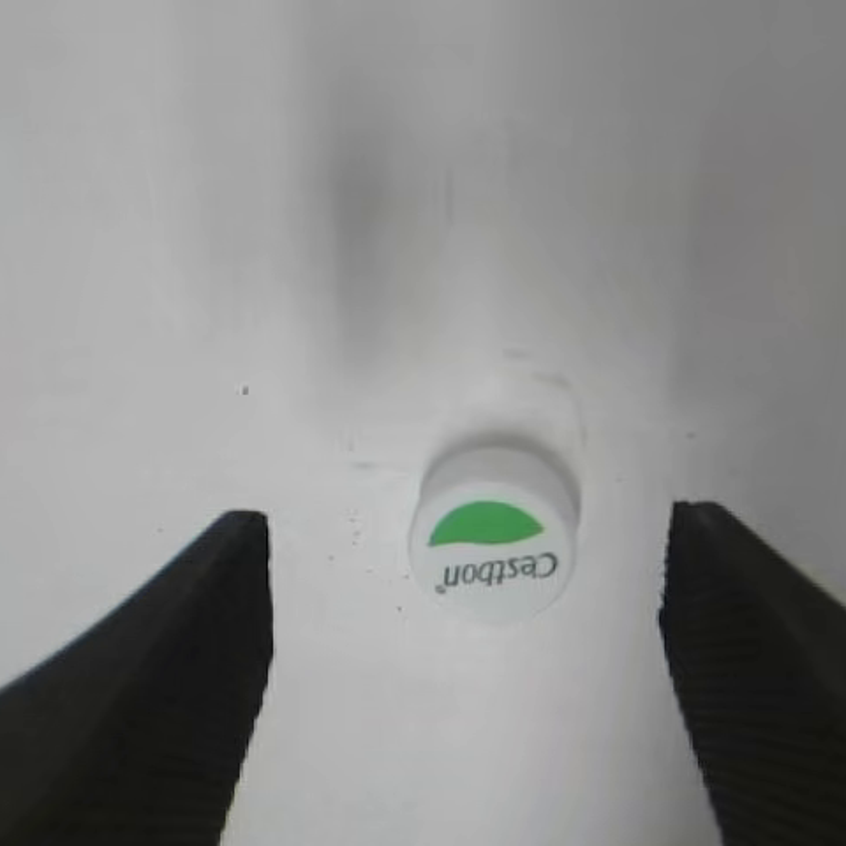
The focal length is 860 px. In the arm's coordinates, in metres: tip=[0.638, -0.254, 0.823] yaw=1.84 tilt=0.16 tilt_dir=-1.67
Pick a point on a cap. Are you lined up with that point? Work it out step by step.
Cap: pixel (492, 545)
Spot straight below the gripper: (496, 462)
Gap right in the picture ≈ 0.000 m
Gap up in the picture ≈ -0.015 m
Picture right, in the arm's axes = (cos(yaw), sin(yaw)) = (cos(1.84), sin(1.84)) = (-0.266, 0.964)
Picture up, in the arm's axes = (-sin(yaw), cos(yaw)) = (-0.964, -0.266)
Move = gap right × picture right + gap up × picture up = 0.000 × (-0.266, 0.964) + (-0.015) × (-0.964, -0.266) = (0.014, 0.004) m
New position = tip + move = (0.638, -0.254) + (0.014, 0.004) = (0.652, -0.250) m
Length of the move = √(0.014² + 0.004²) = 0.015 m
Lined up (within 0.02 m)? 0.015 < 0.02, so yes
